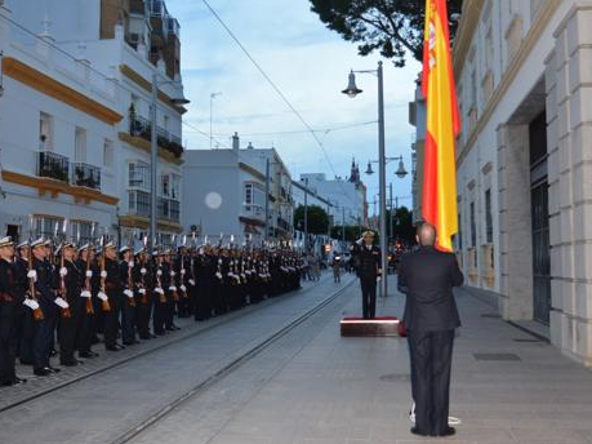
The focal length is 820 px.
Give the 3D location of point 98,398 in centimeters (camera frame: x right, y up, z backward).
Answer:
(-230, -205, -949)

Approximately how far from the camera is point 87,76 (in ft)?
108

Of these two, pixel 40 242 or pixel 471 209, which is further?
pixel 471 209

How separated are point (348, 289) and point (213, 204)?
1053 inches

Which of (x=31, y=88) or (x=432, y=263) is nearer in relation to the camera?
(x=432, y=263)

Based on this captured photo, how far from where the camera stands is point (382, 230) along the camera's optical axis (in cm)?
2851

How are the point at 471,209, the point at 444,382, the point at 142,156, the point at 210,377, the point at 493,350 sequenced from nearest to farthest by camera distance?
1. the point at 444,382
2. the point at 210,377
3. the point at 493,350
4. the point at 471,209
5. the point at 142,156

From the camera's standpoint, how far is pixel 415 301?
7.52m

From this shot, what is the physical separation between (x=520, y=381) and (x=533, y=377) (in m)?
0.38

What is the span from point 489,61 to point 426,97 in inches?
505

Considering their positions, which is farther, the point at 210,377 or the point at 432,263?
the point at 210,377

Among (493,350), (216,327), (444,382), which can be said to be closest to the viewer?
(444,382)

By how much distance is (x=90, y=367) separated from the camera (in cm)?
1227

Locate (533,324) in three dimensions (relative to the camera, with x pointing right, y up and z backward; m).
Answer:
(4.98, -2.15, -17.26)

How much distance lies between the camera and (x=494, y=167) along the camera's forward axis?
21.2 metres

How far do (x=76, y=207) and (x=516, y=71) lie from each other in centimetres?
1898

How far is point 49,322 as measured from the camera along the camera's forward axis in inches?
474

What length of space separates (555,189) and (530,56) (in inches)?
144

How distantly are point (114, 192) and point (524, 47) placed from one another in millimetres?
23059

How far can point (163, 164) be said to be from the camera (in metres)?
43.0

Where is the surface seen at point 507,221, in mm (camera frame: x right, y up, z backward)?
(4612, 14, -17942)

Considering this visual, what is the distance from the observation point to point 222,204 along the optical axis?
62773 millimetres

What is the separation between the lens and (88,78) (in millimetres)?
33119
